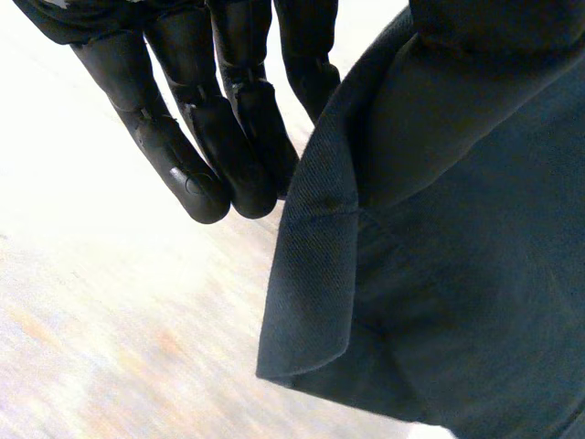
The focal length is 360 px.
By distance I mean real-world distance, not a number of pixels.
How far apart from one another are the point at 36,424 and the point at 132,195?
357mm

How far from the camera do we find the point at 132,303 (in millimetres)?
560

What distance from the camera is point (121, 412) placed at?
1.709ft

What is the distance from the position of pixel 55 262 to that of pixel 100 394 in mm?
216

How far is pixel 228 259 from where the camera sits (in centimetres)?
59.2

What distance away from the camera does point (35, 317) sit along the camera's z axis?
538 mm

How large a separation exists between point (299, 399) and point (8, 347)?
17.31 inches

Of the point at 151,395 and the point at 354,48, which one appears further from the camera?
the point at 354,48

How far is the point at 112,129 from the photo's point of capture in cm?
62.3

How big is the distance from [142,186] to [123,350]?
26.5 cm

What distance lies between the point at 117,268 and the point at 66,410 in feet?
0.692

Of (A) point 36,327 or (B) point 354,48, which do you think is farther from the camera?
(B) point 354,48

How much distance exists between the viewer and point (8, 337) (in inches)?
20.77

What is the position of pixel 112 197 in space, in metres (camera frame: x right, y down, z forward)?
(-0.302, -0.043, 0.597)

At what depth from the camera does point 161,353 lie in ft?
1.795

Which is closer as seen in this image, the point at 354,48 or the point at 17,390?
the point at 17,390

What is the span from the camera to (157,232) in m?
0.590

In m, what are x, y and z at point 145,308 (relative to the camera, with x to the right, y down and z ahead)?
(-0.231, 0.135, 0.560)

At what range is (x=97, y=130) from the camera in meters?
0.621

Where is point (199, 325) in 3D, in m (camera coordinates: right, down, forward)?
(-0.147, 0.161, 0.563)

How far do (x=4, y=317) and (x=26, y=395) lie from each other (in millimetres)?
119
